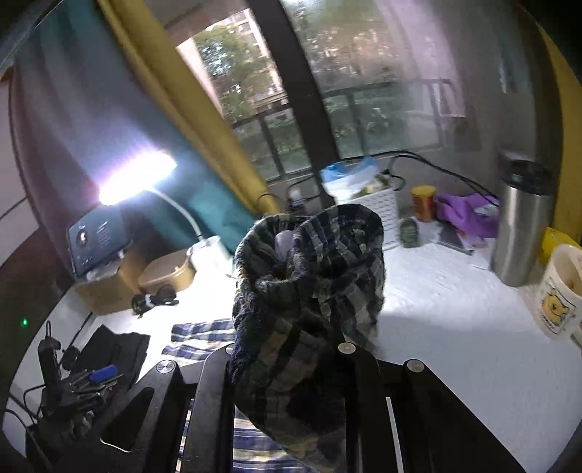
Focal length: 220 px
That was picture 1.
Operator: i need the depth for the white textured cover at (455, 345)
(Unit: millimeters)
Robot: 189
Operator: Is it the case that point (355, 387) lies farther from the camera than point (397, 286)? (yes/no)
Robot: no
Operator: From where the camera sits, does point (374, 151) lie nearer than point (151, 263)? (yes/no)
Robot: yes
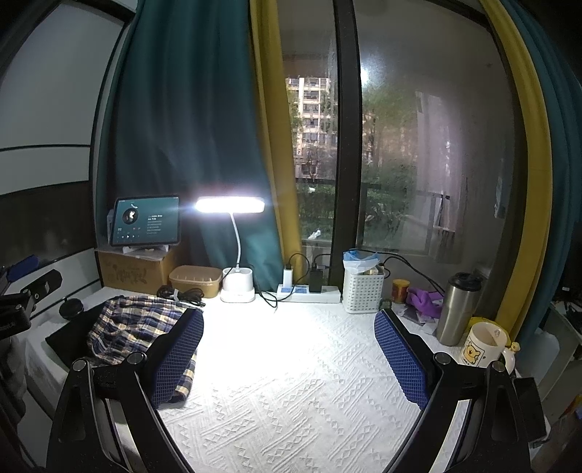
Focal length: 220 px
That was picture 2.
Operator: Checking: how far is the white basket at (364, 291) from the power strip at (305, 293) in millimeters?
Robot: 166
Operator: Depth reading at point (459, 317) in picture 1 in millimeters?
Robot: 214
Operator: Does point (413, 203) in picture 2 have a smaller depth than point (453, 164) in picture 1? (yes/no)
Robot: no
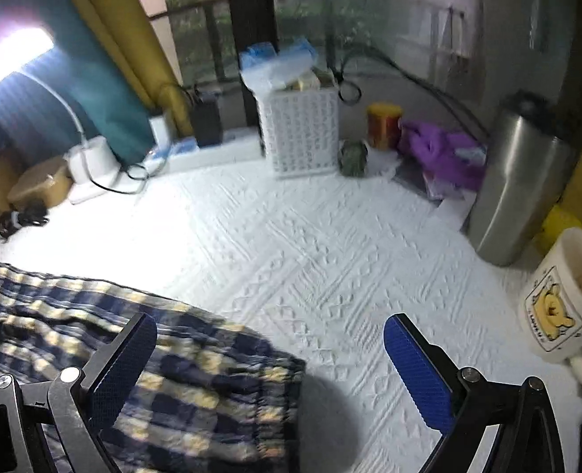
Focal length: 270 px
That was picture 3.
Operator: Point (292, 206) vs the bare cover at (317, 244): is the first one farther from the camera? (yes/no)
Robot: yes
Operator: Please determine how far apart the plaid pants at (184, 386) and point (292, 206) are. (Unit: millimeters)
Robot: 220
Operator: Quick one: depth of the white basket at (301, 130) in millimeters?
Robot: 306
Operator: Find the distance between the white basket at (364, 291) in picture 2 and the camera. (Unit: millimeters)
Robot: 486
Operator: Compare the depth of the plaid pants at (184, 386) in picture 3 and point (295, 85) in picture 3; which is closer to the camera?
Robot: plaid pants at (184, 386) in picture 3
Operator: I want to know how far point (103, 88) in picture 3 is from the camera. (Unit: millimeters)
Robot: 277
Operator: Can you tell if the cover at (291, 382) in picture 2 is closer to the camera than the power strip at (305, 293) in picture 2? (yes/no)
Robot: yes
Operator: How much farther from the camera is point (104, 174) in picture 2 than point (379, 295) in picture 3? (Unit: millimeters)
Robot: 333
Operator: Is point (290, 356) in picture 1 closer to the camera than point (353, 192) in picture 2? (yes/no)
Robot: yes
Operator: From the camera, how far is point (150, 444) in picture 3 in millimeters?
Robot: 115
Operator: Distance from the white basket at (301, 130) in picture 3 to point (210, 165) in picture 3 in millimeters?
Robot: 161
